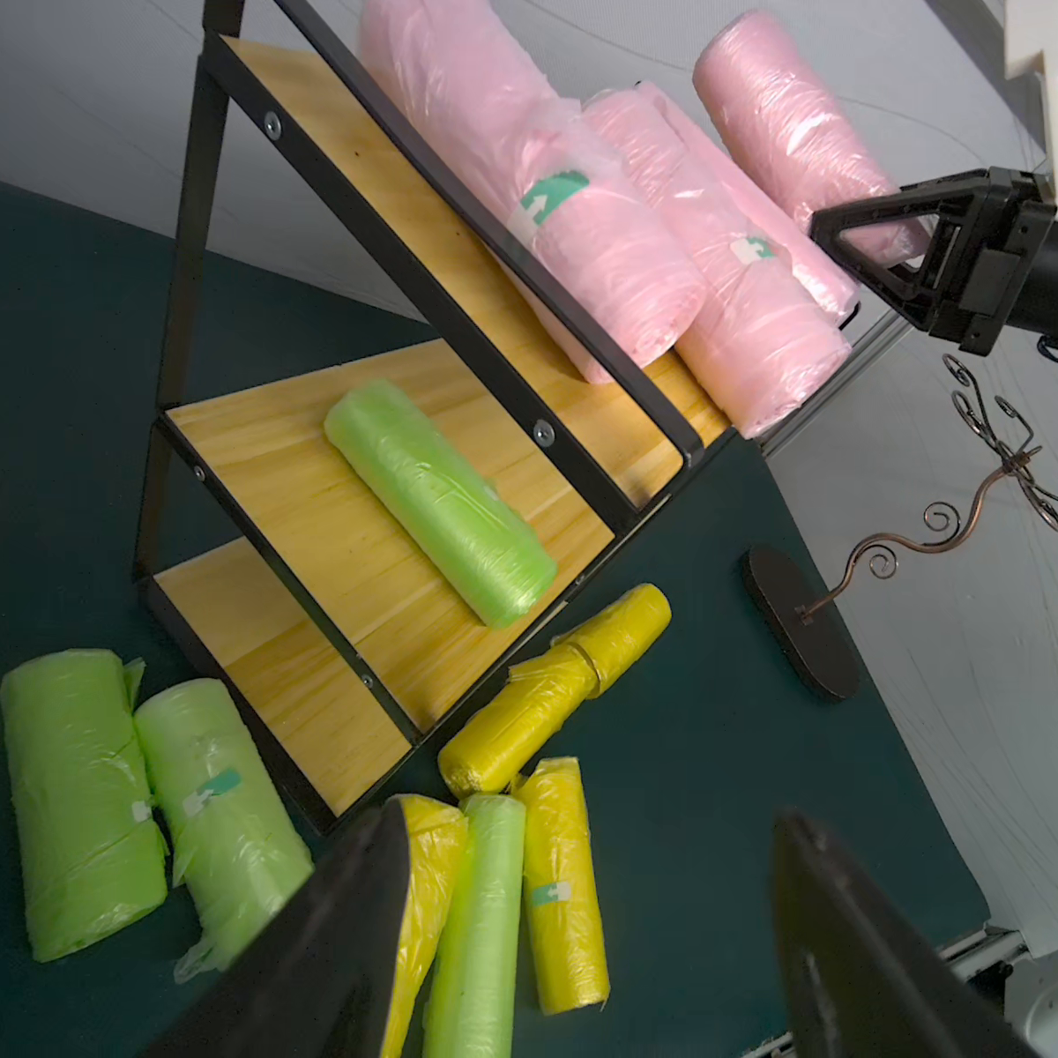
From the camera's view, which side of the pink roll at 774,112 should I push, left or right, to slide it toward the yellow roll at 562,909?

right

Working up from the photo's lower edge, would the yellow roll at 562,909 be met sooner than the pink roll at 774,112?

yes

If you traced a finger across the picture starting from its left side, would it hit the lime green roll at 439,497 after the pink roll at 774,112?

no

